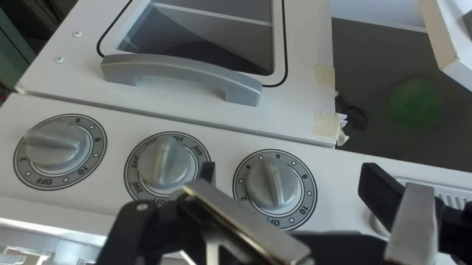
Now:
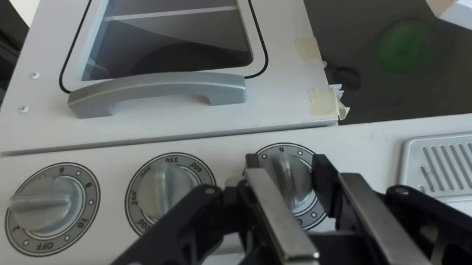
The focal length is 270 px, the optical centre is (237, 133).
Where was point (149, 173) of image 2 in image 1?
[155, 144]
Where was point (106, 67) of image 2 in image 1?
[138, 47]
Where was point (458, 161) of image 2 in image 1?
hidden
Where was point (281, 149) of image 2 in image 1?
[278, 156]
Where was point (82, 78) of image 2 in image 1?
[118, 48]
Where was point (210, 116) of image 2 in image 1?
[222, 109]
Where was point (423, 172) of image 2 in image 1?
hidden
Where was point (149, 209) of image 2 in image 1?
[145, 175]
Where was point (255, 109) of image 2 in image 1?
[264, 115]
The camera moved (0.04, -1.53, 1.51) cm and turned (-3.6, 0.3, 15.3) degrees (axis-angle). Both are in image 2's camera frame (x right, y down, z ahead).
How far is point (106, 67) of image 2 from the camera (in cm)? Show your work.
Match in image 1: (138, 47)
Lens distortion: small
Without the rotation = (138, 47) rotated by (3.6, -0.3, -15.3) degrees = (113, 58)
Parallax in y = 58 - 67 = -9 px, too small to triangulate
Estimated depth: about 26.5 cm
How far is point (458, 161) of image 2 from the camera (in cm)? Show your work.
Match in image 1: hidden, so can't triangulate
Estimated depth: about 17.1 cm
